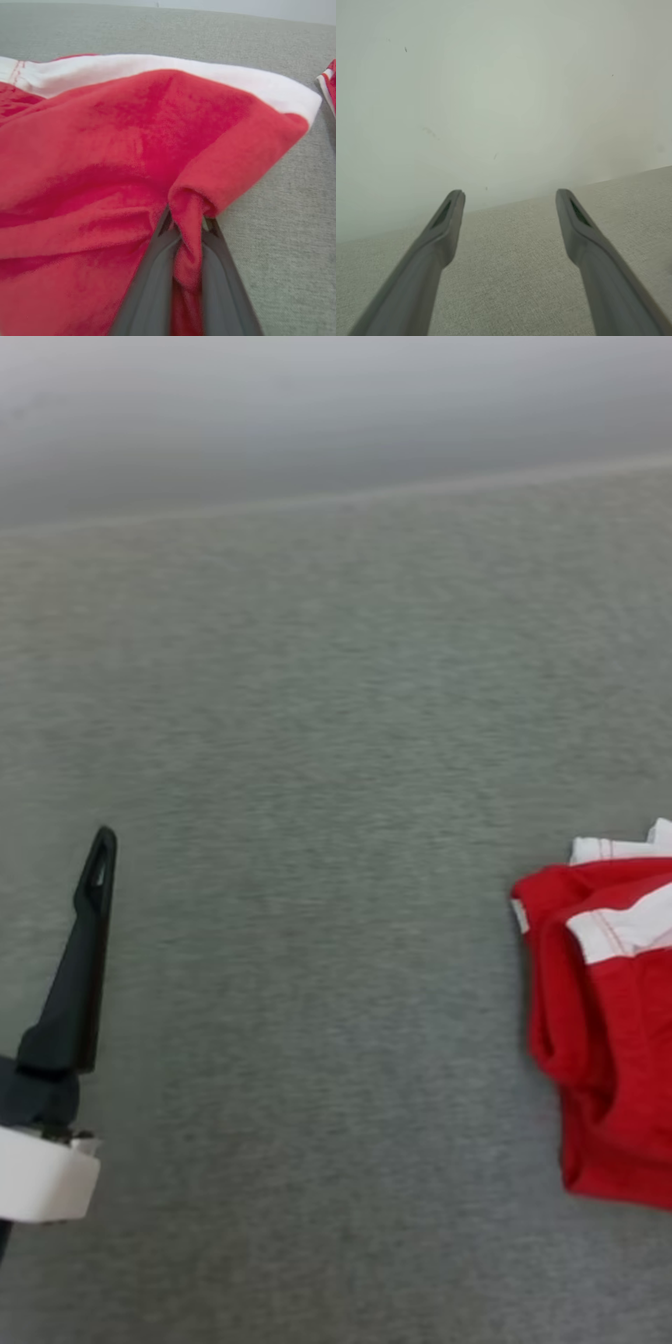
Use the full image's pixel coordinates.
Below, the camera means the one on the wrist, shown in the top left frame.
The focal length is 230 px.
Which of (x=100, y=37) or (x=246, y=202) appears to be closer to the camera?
(x=246, y=202)

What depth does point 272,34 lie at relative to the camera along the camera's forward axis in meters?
0.230

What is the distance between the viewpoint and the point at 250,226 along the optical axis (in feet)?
0.373

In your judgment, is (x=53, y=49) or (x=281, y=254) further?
(x=53, y=49)

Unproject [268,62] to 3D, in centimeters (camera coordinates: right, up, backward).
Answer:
(8.9, 9.5, -19.5)

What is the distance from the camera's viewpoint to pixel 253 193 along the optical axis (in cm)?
12.2

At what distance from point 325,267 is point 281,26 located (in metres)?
0.260

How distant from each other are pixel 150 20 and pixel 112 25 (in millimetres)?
41

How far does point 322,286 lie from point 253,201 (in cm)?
4.9

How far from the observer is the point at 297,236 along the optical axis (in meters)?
0.109

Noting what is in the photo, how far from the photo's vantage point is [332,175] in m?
0.125

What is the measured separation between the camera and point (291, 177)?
126mm

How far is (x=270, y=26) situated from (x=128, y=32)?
157mm

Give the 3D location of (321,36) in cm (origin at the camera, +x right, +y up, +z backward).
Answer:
(16.7, 14.5, -23.1)

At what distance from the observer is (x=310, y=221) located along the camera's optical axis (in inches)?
4.43

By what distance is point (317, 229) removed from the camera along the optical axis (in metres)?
0.110

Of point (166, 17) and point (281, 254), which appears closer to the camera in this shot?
point (281, 254)
